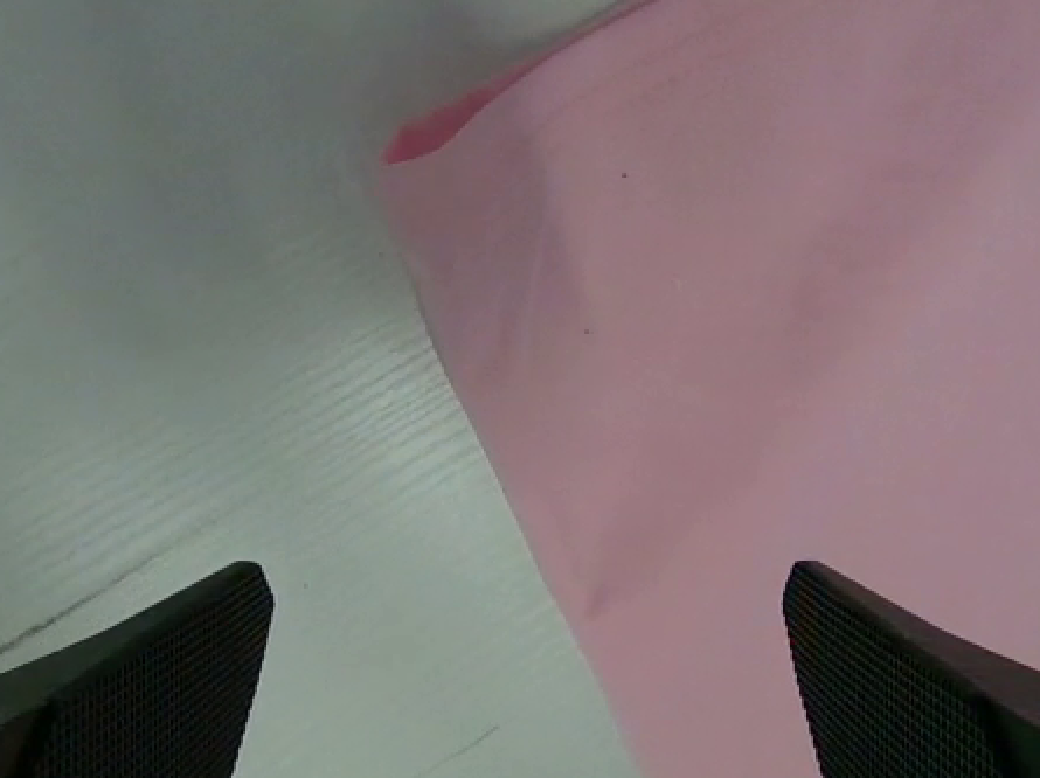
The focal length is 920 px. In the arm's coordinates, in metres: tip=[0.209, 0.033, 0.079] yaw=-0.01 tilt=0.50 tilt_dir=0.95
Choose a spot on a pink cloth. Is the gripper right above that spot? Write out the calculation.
Pink cloth: at (858, 260)
Going straight down, the gripper lands at: (426, 403)
Error right in the image ≈ 0.112 m
Error up in the image ≈ 0.026 m
Image right, in the arm's axes = (cos(yaw), sin(yaw)) = (cos(-0.01), sin(-0.01)) = (1.000, -0.010)
Image up, in the arm's axes = (-sin(yaw), cos(yaw)) = (0.010, 1.000)
Move = error right × image right + error up × image up = 0.112 × (1.000, -0.010) + 0.026 × (0.010, 1.000) = (0.112, 0.025) m
Target = tip + move = (0.209, 0.033) + (0.112, 0.025) = (0.321, 0.058) m
Distance to move = √(0.112² + 0.025²) = 0.115 m
Lined up (within 0.02 m)? 0.115 ≥ 0.02, so no
